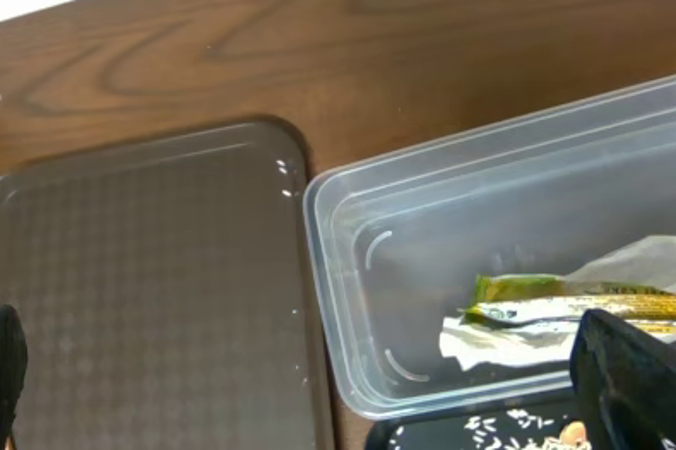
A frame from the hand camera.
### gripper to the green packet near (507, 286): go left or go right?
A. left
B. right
B

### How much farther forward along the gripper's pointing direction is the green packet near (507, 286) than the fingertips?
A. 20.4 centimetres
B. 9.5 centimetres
A

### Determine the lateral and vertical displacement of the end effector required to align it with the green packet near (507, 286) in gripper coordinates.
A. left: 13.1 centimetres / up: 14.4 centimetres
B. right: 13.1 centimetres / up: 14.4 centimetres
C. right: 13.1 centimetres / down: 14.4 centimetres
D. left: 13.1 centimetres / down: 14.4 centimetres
C

